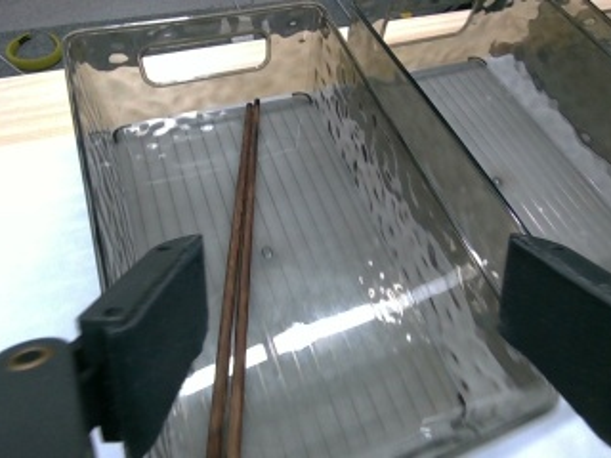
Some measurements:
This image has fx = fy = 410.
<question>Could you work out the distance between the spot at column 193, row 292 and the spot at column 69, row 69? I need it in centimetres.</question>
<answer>The distance is about 19.5 centimetres.</answer>
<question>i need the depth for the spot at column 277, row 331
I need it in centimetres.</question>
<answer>It's 23.2 centimetres away.</answer>
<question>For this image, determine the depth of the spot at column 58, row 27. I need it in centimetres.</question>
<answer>Approximately 136.1 centimetres.</answer>
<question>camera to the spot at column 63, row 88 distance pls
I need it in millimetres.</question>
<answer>Close to 341 millimetres.</answer>
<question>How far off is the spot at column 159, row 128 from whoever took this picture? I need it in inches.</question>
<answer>Roughly 11.8 inches.</answer>
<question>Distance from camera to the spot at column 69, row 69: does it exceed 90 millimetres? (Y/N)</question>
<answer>Y.</answer>
